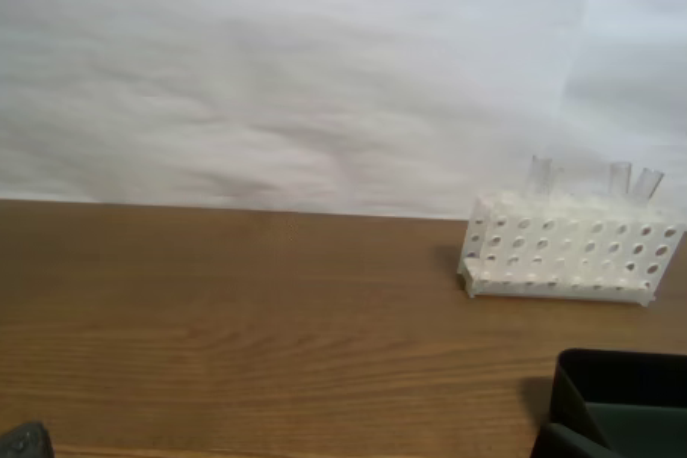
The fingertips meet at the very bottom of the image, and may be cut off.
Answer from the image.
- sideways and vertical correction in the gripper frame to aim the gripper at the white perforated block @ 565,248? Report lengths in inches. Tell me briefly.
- You'd move 9.1 in right and 4.1 in down.
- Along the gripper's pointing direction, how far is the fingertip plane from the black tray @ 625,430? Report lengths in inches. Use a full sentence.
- In the gripper's forward direction, the gap from the tips to the black tray @ 625,430 measures 7.5 in.
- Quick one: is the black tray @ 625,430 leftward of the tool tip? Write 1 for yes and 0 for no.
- 0
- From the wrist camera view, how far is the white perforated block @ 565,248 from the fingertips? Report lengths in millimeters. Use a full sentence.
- The Euclidean distance from the gripper fingertips to the white perforated block @ 565,248 is 434 mm.
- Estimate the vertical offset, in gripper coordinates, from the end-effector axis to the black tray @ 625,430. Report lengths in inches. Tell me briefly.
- Move the gripper 6.6 in down.
